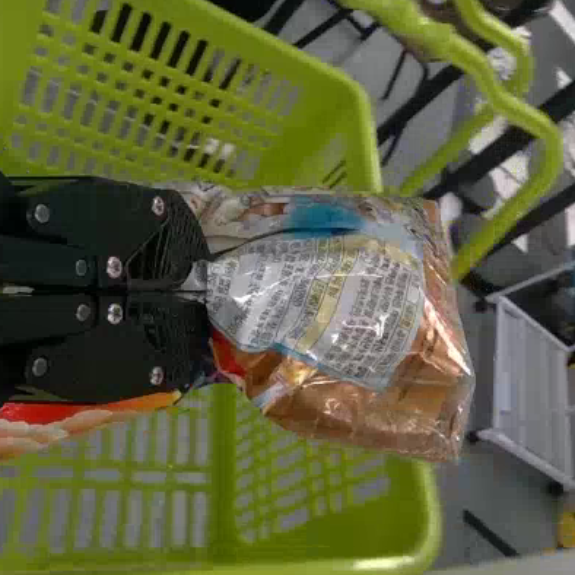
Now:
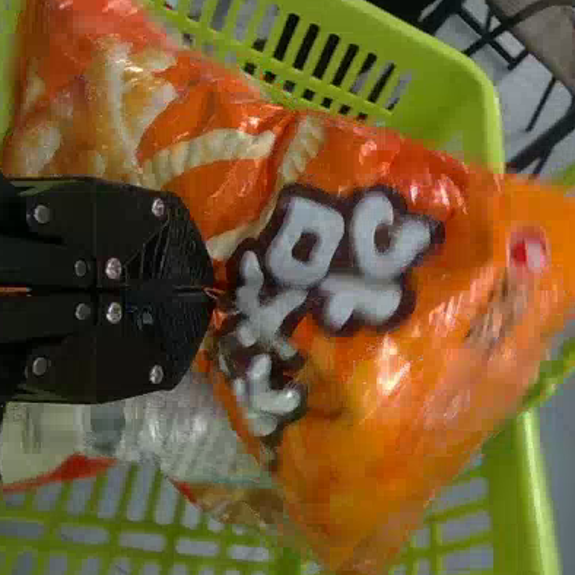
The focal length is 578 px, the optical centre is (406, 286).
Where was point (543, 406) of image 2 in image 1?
hidden
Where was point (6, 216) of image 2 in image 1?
on the gripper
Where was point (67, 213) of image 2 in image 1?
on the gripper
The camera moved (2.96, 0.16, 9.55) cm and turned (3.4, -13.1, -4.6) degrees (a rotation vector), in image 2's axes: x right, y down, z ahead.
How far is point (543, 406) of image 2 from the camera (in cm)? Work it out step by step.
In image 1: hidden, so can't triangulate
Estimated depth ≈ 154.9 cm
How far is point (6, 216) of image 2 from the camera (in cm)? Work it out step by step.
In image 1: it moves with the camera, so can't triangulate
Estimated depth ≈ 10.8 cm
